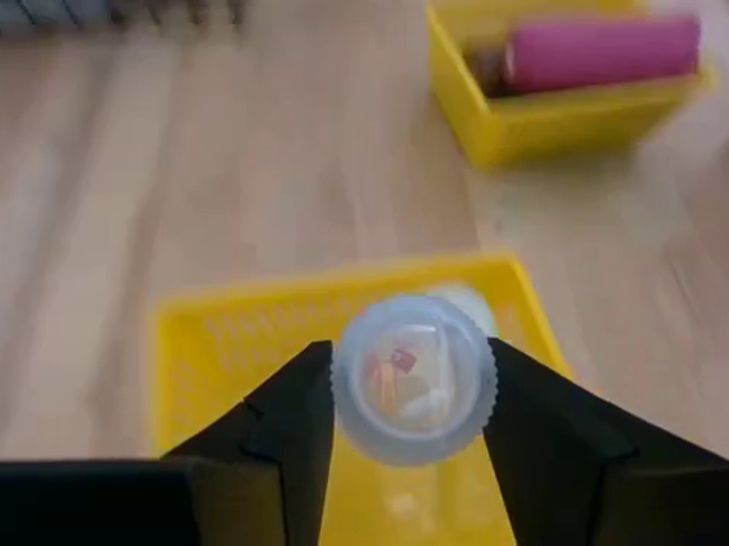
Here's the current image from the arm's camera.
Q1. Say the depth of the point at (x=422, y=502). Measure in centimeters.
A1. 20.9 centimeters or so.

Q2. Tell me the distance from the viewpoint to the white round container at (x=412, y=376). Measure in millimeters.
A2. Close to 94 millimeters.

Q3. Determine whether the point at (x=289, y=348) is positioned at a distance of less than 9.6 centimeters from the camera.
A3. no

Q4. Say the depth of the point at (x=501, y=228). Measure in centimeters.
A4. About 29.8 centimeters.

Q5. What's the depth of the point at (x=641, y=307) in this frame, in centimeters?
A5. It's 27.3 centimeters away.

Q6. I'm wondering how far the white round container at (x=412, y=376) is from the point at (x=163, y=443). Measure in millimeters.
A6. I get 112 millimeters.

